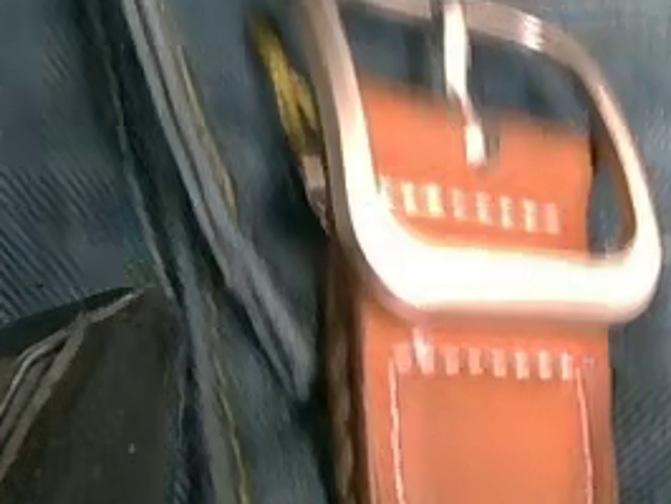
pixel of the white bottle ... No white bottle visible
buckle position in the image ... 472,157
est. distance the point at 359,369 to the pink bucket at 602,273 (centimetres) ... No pink bucket visible
